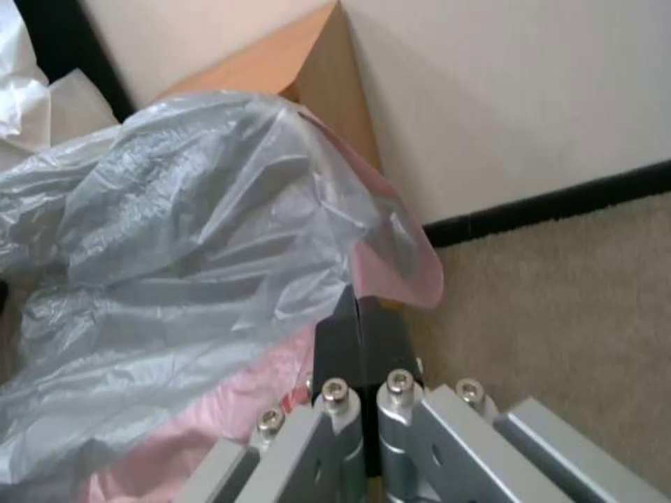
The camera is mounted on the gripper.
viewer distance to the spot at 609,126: 23.6 inches
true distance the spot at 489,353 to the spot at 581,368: 5.4 inches
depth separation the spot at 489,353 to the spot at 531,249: 3.6 inches
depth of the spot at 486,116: 25.1 inches
